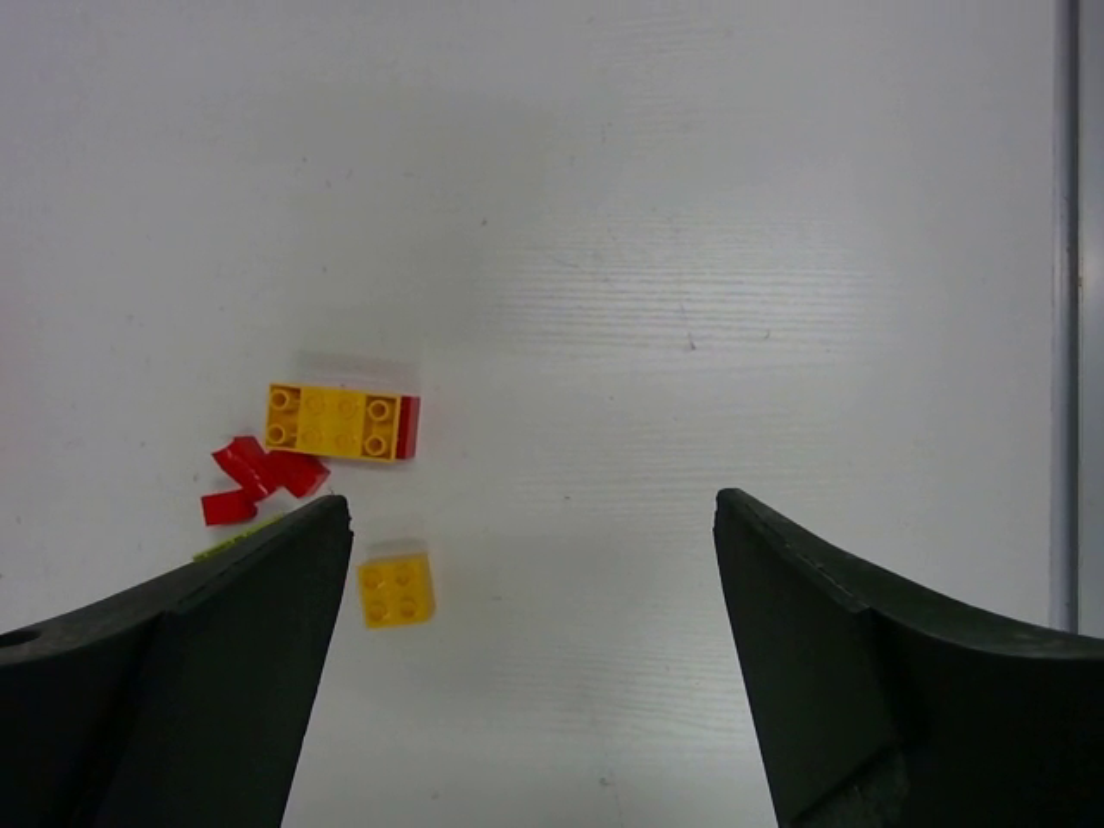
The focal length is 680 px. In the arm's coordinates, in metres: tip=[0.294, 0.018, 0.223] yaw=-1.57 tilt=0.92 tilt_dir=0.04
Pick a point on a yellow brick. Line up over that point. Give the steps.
Yellow brick: at (397, 585)
Going straight down, the gripper lands at: (572, 474)
Offset right in the image ≈ -0.085 m
Offset up in the image ≈ -0.052 m
Image right, in the arm's axes = (cos(yaw), sin(yaw)) = (cos(-1.57), sin(-1.57)) = (0.001, -1.000)
Image up, in the arm's axes = (-sin(yaw), cos(yaw)) = (1.000, 0.001)
Move = offset right × image right + offset up × image up = -0.085 × (0.001, -1.000) + (-0.052) × (1.000, 0.001) = (-0.052, 0.085) m
Goal = tip + move = (0.294, 0.018) + (-0.052, 0.085) = (0.242, 0.103) m
Distance to move = √((-0.052)² + 0.085²) = 0.100 m
Already lined up (within 0.02 m)? 0.100 ≥ 0.02, so no
